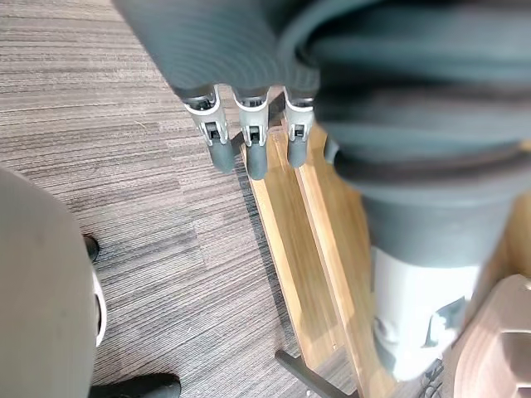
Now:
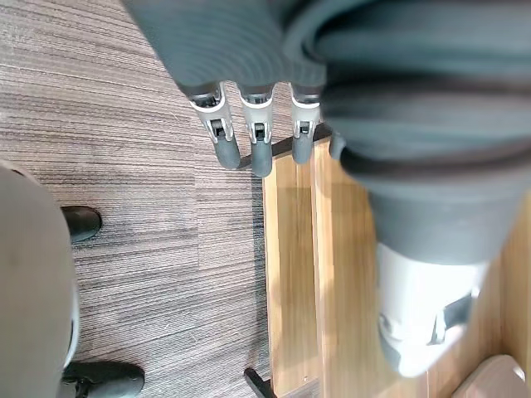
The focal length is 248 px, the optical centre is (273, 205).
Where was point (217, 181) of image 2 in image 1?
[202, 179]
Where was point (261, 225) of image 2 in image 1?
[257, 213]
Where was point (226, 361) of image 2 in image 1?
[255, 349]
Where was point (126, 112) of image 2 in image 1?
[92, 132]
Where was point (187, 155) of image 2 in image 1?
[165, 160]
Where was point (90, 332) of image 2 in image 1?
[116, 352]
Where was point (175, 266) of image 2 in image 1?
[182, 271]
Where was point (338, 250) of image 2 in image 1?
[333, 215]
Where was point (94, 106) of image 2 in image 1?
[59, 134]
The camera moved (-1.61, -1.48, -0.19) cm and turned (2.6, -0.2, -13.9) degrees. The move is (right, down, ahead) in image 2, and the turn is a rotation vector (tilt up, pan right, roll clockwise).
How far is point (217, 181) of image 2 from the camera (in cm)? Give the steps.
Same point in image 1: (202, 179)
Lens distortion: small
Without the rotation = (202, 179) rotated by (-2.6, 0.2, 13.9) degrees = (210, 174)
Disparity in x = 210 - 217 = -7 px, too small to triangulate
Depth ~ 57.1 cm
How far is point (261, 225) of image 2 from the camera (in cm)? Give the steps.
Same point in image 1: (257, 213)
Lens distortion: small
Without the rotation = (257, 213) rotated by (-2.6, 0.2, 13.9) degrees = (255, 220)
Disparity in x = 255 - 261 = -6 px, too small to triangulate
Depth ~ 63.2 cm
